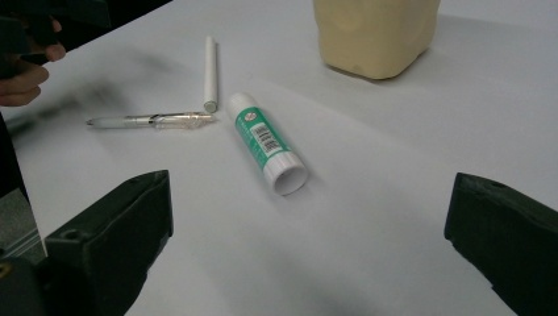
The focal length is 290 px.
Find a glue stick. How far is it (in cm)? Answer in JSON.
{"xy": [282, 167], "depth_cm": 17.5}
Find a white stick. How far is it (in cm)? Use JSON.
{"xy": [209, 95], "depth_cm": 27.1}
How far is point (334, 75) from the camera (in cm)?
26.1
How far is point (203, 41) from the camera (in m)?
0.380
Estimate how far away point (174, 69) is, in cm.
34.6
